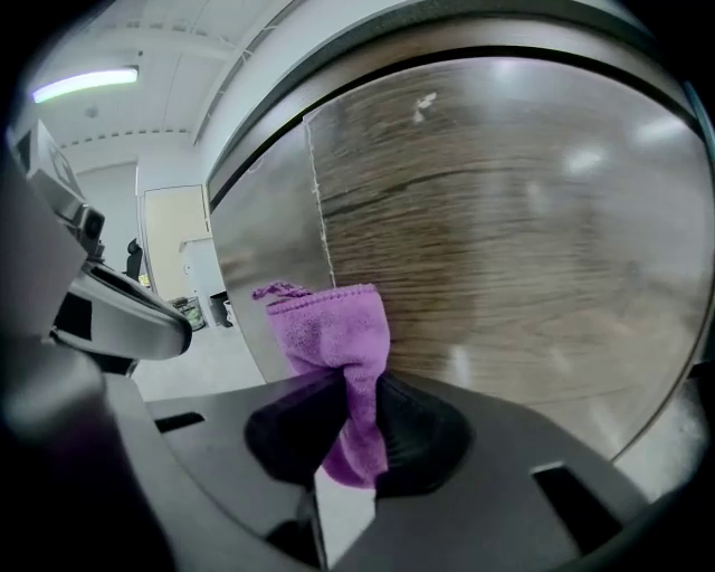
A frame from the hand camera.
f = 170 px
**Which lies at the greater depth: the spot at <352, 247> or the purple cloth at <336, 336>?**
The spot at <352, 247>.

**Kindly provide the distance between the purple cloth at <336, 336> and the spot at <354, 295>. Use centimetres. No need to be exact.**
3 centimetres.

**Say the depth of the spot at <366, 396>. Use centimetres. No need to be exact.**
9 centimetres.

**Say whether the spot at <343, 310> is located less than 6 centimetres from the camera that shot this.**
No.

